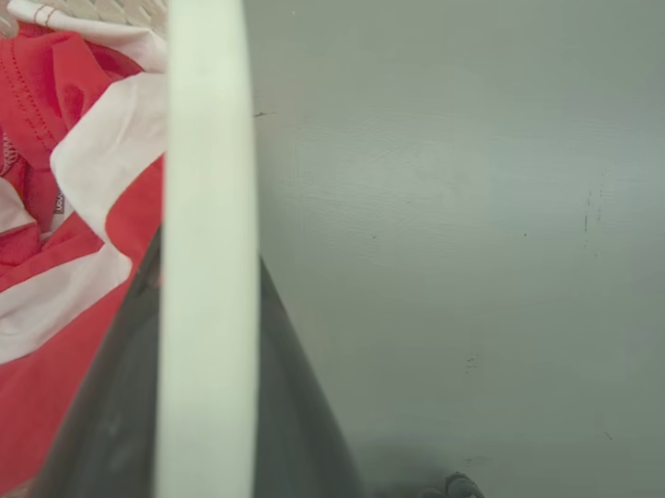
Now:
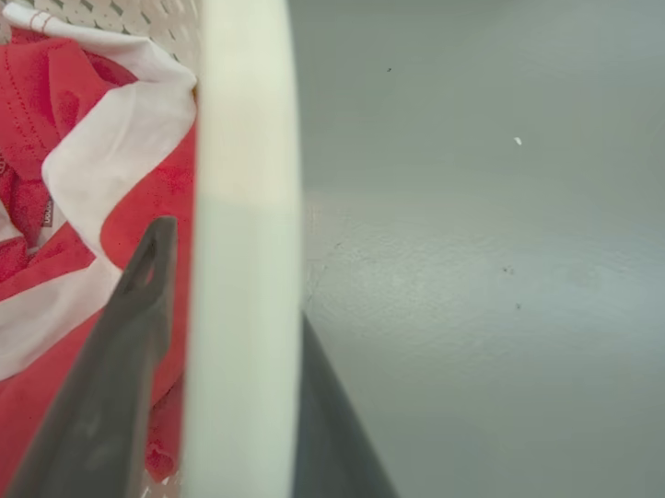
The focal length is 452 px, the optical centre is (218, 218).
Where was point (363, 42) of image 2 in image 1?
out of view
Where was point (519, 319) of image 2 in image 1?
out of view
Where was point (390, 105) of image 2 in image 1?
out of view
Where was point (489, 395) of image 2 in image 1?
out of view
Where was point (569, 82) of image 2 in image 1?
out of view
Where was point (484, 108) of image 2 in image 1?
out of view
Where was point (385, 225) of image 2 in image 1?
out of view
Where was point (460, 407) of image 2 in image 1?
out of view
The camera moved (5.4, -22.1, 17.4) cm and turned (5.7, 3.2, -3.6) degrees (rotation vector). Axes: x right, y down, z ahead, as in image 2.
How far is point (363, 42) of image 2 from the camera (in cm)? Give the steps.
In image 1: out of view, so can't triangulate
Depth by eye ~ 20.1 cm
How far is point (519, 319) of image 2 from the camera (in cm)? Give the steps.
In image 1: out of view, so can't triangulate
Depth by eye ~ 18.0 cm
